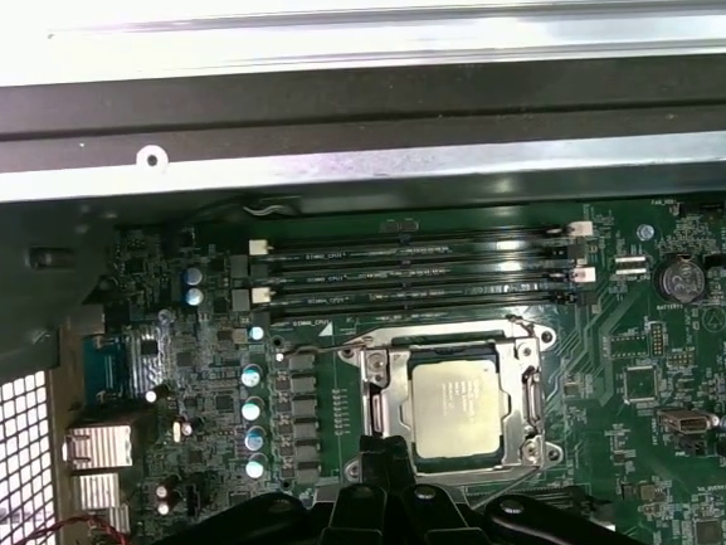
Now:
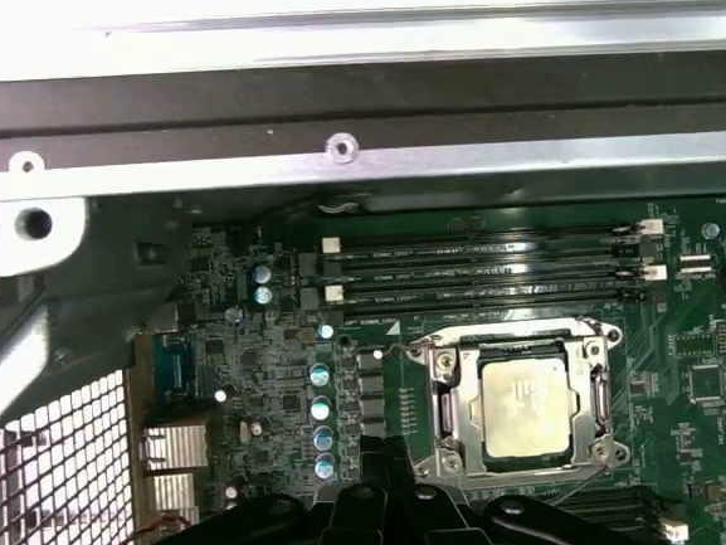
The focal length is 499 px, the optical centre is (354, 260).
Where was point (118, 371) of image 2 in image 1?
[40, 373]
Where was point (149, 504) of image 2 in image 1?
[74, 503]
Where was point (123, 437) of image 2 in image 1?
[44, 437]
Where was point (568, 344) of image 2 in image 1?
[499, 345]
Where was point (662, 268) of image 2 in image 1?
[591, 270]
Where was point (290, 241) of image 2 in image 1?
[223, 242]
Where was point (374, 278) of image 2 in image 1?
[306, 280]
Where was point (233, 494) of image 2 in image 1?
[163, 493]
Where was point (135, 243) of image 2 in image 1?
[26, 248]
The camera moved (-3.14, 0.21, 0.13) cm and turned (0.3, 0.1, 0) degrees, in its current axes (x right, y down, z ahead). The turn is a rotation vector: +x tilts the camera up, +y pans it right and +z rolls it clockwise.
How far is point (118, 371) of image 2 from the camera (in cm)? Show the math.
Match in image 1: (40, 373)
Lens distortion: small
Corrected for the turn = (40, 373) rotated by (-0.3, -0.1, 0) degrees = (38, 376)
Parallax in x = 38 − 118 = -80 px
Pixels from centre = 38 − 354 = -316 px
Depth = (focal length × move right − pixels from centre × move ahead) ÷ parallax = (499 × (-3.14) − (-316) × 0.13) ÷ (-80) = (-1566.86 − (-41.08)) ÷ (-80) = -1525.78 ÷ (-80) = 19.1 cm
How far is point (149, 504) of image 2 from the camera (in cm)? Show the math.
Match in image 1: (74, 503)
Lens distortion: small
Corrected for the turn = (74, 503) rotated by (-0.3, -0.1, 0) degrees = (72, 506)
Parallax in x = 72 − 149 = -77 px
Pixels from centre = 72 − 354 = -282 px
Depth = (focal length × move right − pixels from centre × move ahead) ÷ parallax = (499 × (-3.14) − (-282) × 0.13) ÷ (-77) = (-1566.86 − (-36.66)) ÷ (-77) = -1530.2 ÷ (-77) = 19.9 cm
